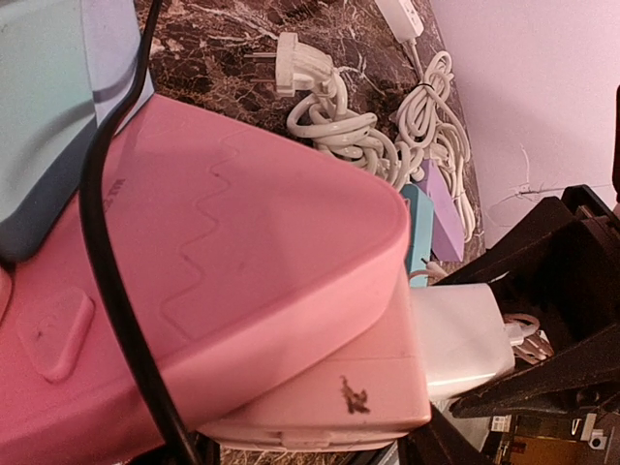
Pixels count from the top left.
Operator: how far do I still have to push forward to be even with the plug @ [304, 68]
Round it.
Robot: 10 cm
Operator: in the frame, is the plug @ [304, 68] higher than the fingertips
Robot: yes
